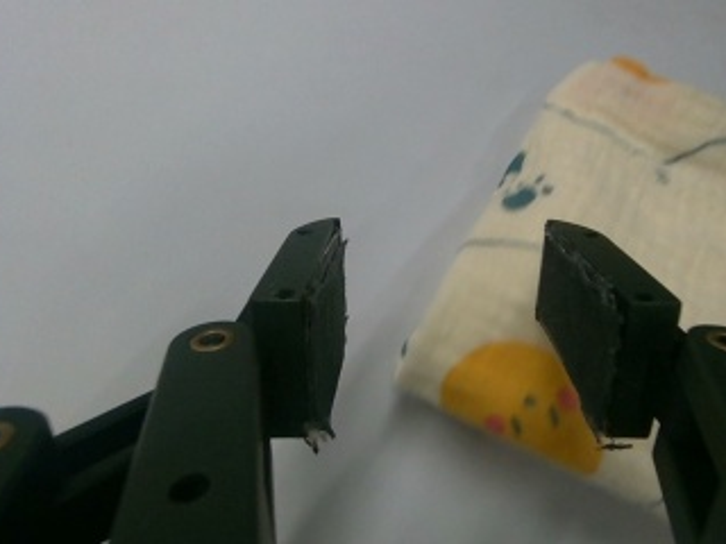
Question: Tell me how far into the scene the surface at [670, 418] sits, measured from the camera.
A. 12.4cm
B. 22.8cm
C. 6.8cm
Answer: C

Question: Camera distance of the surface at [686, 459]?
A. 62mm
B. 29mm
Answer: A

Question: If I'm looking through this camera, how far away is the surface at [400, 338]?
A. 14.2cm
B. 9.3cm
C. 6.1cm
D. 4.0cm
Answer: A

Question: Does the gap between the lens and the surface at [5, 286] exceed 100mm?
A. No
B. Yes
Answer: B

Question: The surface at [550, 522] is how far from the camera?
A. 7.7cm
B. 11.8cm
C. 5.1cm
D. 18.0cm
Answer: B

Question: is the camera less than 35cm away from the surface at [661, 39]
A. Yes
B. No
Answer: A

